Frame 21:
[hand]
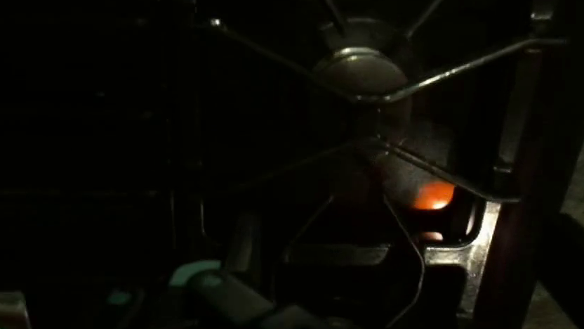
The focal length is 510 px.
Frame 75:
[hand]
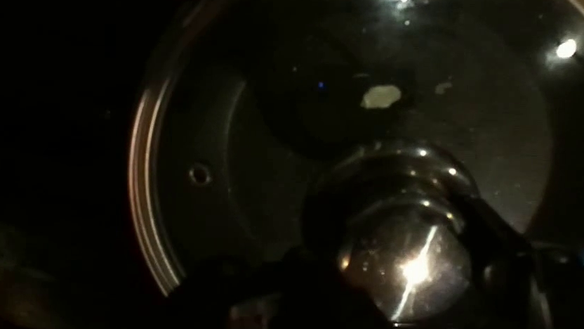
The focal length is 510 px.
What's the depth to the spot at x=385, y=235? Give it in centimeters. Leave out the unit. 14.9
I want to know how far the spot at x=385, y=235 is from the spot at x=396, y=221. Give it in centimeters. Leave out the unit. 0.6
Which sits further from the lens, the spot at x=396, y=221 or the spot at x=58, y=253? spot at x=58, y=253
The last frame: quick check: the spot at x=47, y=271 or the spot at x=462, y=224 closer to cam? spot at x=462, y=224
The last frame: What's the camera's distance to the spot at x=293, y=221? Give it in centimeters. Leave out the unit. 20.9
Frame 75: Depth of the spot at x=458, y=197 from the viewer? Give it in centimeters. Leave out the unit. 16.2
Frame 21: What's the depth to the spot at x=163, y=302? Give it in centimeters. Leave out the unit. 11.5
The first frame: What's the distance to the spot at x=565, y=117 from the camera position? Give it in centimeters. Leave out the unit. 34.7
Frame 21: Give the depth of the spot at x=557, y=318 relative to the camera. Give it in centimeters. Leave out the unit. 46.0
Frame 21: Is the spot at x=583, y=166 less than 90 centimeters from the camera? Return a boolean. true
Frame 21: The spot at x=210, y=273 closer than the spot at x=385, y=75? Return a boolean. true
